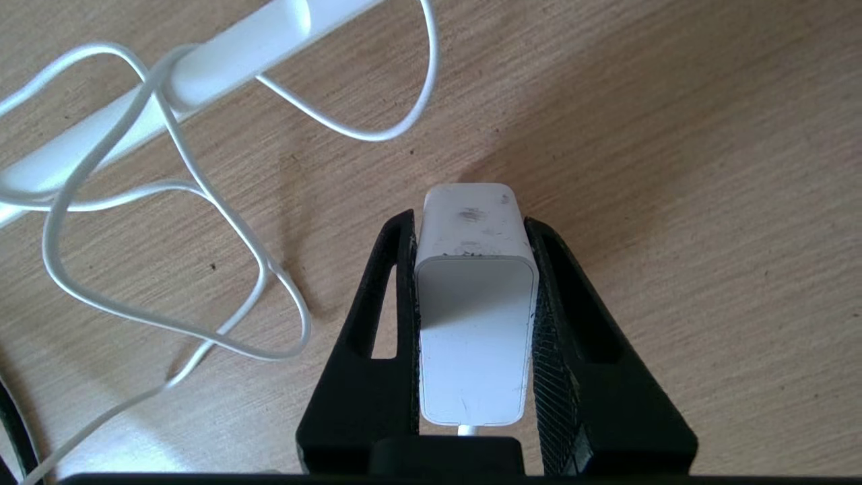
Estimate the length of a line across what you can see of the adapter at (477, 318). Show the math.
Actual span ≈ 7.0 cm
Endpoints: (477, 183), (477, 425)
Span in the image = 425 - 183 = 242 px
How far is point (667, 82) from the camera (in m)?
0.130
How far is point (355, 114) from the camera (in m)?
0.143
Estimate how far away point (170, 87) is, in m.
0.126
